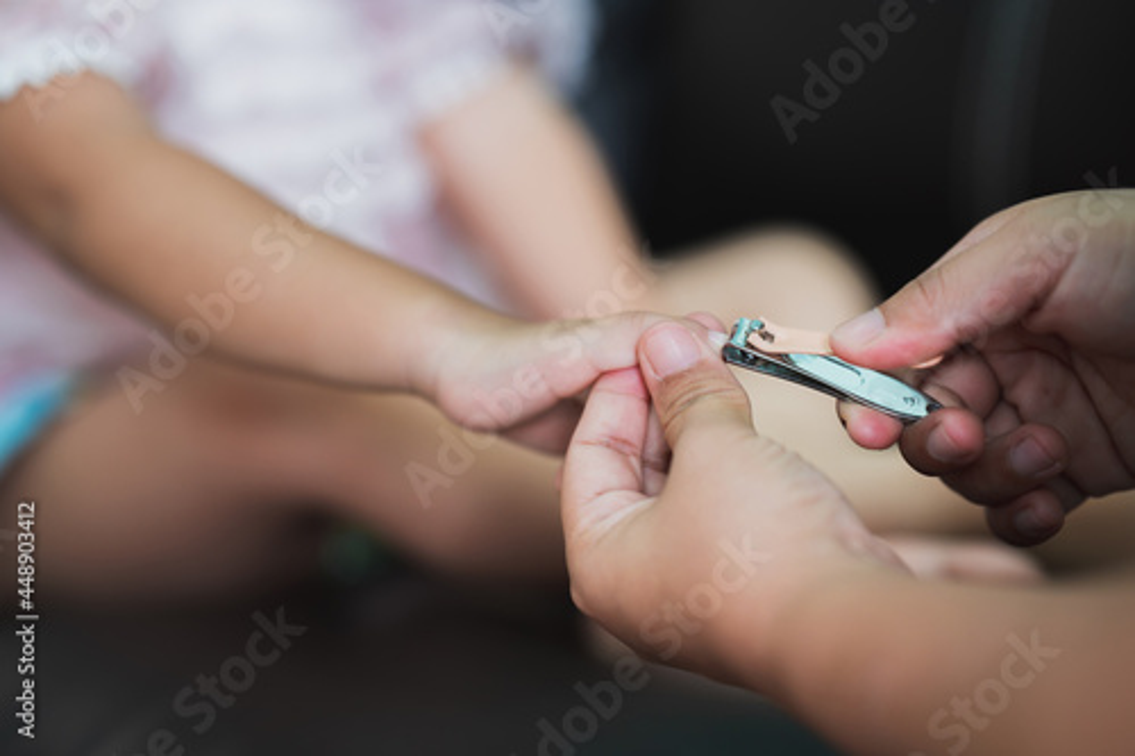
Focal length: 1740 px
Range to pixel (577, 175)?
0.673 m
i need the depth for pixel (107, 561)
0.561 m
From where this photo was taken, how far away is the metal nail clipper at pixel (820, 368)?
0.454 m
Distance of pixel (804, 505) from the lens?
0.417 m
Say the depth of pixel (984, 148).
0.669 m
